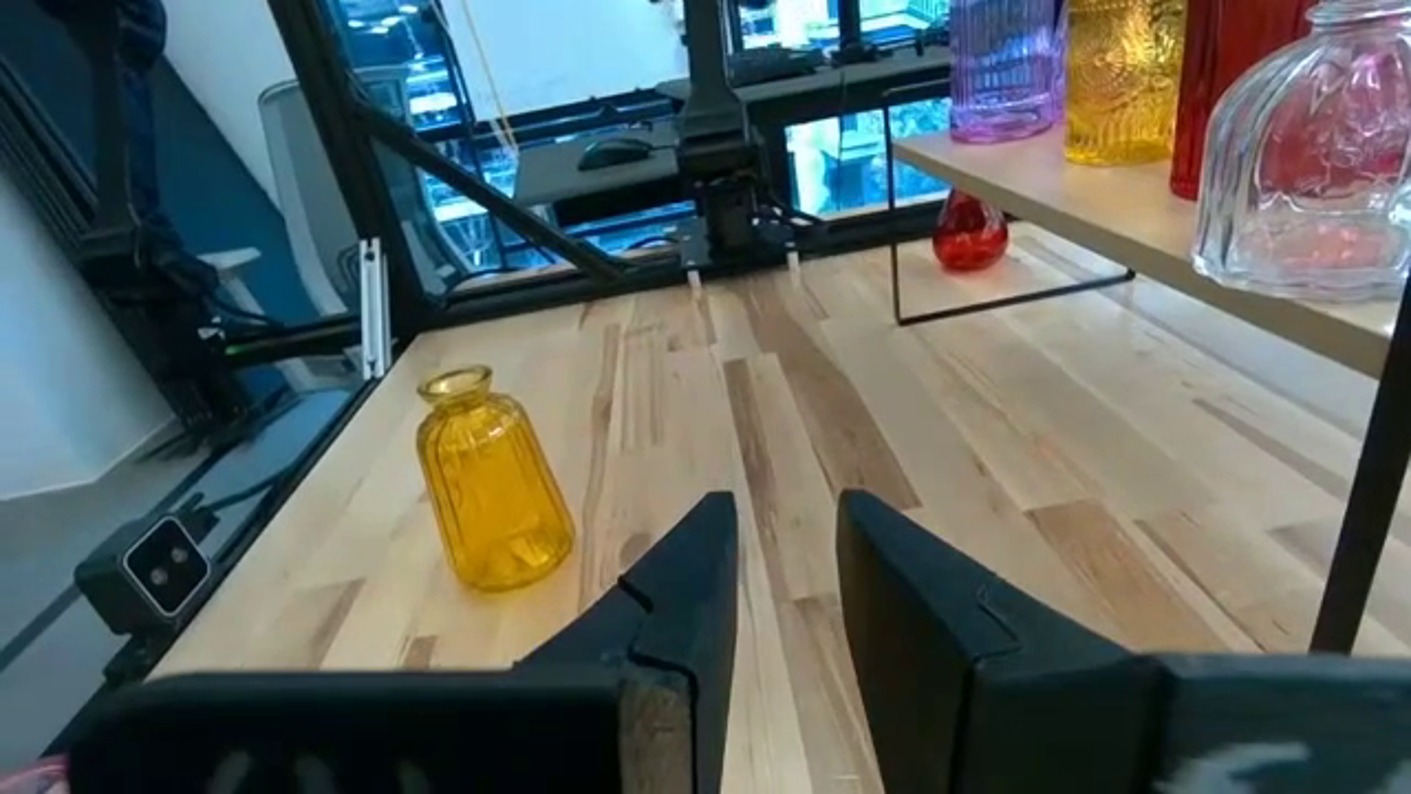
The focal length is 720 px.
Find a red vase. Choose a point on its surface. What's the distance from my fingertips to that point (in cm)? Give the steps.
Where the fingertips would meet: pixel (789, 522), depth ≈ 10.9 cm
Red vase: pixel (966, 241), depth ≈ 66.3 cm
Ahead = object depth - fingertip depth = 66.3 - 10.9 = 55.4 cm
Right of the fingertips ≈ 21.8 cm
Down from the fingertips ≈ -16.5 cm
Distance = sqrt(ahead^2 + right^2 + down^2) = sqrt(55.4^2 + 21.8^2 + (-16.5)^2) = 61.8 cm
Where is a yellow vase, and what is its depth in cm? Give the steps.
Location: (497, 499)
Edge pixels: (454, 371), (524, 582)
Apparent size = sqrt((524 - 454)^2 + (582 - 371)^2) = 222 px
True size ≈ 11.4 cm
Depth = focal length * true size / apparent size = 720 * 11.4 / 222 = 37.0 cm
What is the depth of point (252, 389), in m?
3.05
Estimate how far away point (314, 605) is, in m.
0.39
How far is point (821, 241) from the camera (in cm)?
79.1
